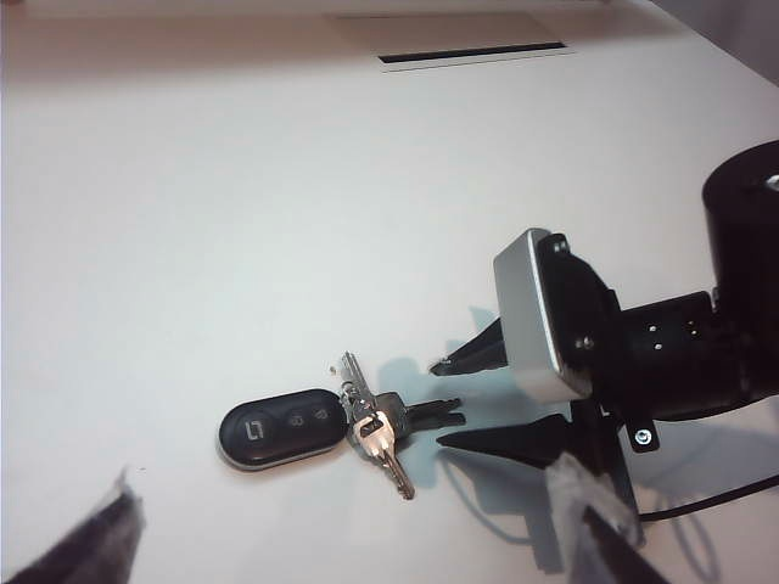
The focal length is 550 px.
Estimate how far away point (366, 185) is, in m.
0.46
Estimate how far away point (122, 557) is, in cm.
9.2
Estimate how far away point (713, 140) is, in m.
0.78
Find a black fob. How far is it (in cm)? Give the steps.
Pixel: (265, 432)
Edge pixels: (219, 445), (343, 411)
Span in the image = √((343 - 219)² + (445 - 411)²) = 129 px
Real span ≈ 6.6 cm
Distance = focal length × real span / span in the image = 550 × 6.6 / 129 = 28.1 cm
